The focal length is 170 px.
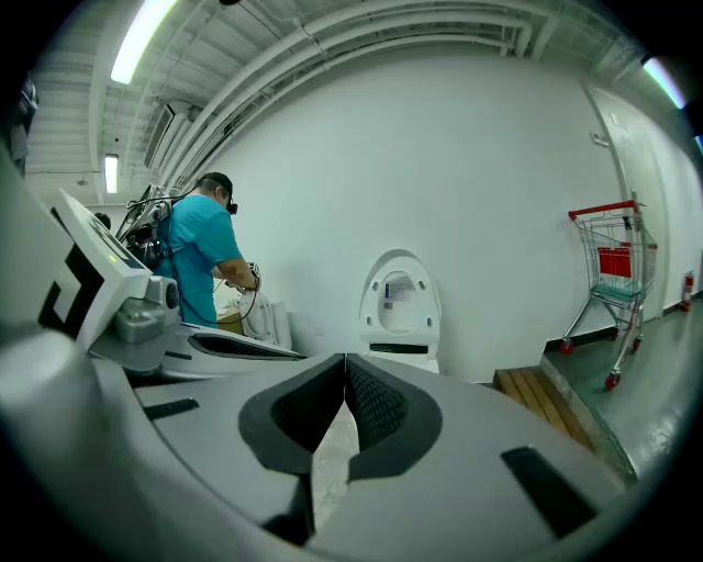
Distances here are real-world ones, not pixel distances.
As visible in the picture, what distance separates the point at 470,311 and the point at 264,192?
1841mm

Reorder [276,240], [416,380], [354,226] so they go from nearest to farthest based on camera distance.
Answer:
[416,380]
[354,226]
[276,240]

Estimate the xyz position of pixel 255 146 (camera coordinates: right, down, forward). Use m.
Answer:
(-1.008, -1.369, 1.361)

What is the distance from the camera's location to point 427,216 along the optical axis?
0.857m

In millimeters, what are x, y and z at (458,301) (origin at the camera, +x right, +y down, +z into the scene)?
(607, 145, 840)

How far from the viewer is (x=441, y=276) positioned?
864mm

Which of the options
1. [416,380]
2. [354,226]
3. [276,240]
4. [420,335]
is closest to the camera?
[416,380]

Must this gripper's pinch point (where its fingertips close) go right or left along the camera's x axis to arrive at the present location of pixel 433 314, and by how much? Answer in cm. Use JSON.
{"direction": "right", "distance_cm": 41.0}

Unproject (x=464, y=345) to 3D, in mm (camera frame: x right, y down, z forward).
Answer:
(680, 418, 846)

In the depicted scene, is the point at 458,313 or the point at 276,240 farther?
the point at 276,240

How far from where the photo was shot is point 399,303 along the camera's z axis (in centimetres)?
89.0

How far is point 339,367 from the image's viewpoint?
9.8cm

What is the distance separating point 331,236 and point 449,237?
73.8 cm

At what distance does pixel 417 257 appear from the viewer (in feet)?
2.776

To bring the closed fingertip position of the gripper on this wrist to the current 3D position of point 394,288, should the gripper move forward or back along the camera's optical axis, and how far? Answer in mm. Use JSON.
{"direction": "forward", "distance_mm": 798}

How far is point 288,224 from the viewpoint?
125.8cm

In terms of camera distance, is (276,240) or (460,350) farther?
(276,240)

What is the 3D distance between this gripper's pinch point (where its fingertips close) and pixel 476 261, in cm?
97.4

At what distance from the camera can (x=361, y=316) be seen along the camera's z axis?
0.850 meters

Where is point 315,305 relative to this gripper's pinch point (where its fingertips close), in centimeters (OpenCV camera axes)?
(-25.6, 17.3, 112.2)

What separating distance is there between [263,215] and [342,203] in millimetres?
801

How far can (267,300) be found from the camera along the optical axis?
119.5cm

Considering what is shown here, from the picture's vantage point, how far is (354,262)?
1.070m

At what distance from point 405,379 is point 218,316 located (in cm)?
156.8

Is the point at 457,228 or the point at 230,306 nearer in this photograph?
the point at 457,228

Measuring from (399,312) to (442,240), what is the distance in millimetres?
460

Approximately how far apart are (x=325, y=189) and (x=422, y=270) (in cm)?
84.6
